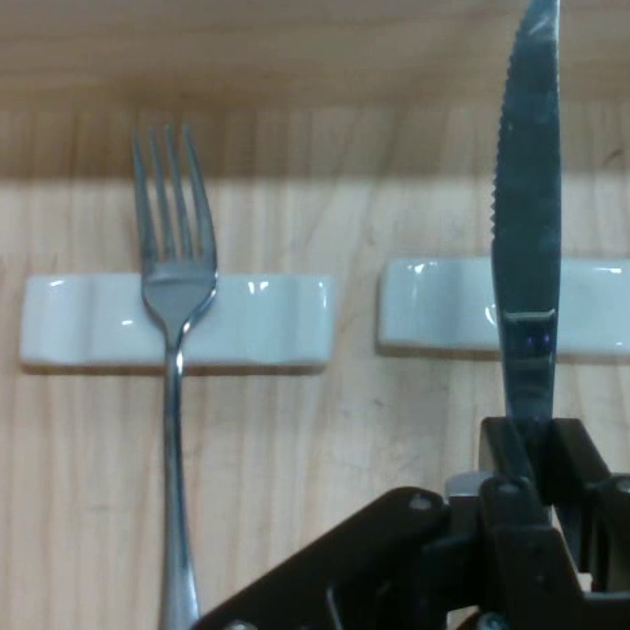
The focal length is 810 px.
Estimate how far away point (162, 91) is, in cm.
29.1
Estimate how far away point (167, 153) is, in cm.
29.2
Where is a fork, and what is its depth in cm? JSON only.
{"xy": [180, 266], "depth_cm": 28.2}
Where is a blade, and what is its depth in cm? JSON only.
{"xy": [525, 250], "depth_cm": 17.3}
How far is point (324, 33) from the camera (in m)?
0.257
